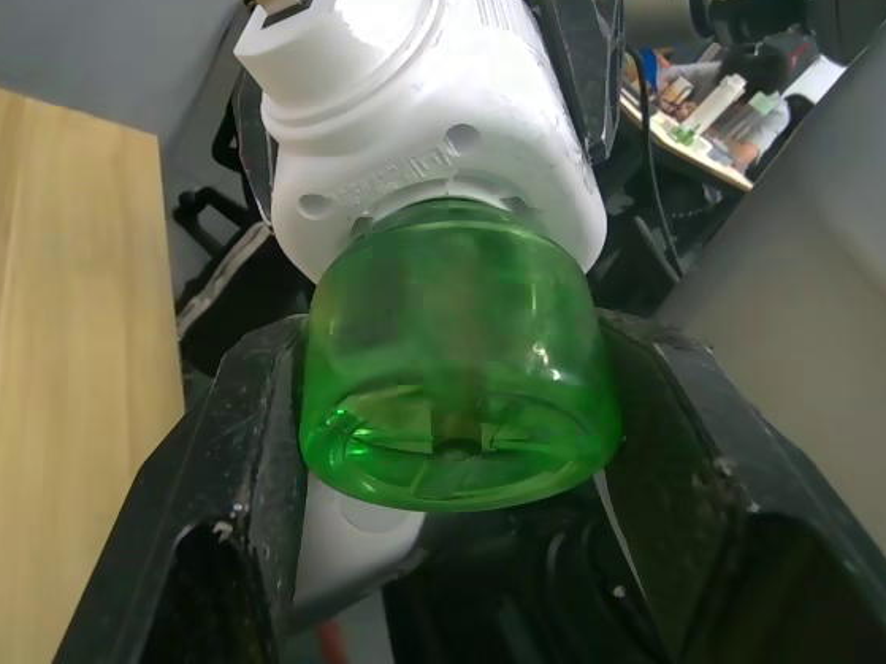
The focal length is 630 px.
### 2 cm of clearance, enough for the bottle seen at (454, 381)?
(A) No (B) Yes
A

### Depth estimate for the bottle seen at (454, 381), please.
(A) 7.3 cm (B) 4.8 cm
A

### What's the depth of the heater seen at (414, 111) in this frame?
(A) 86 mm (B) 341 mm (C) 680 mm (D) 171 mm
A

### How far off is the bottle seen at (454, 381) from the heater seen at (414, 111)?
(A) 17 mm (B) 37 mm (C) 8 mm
B

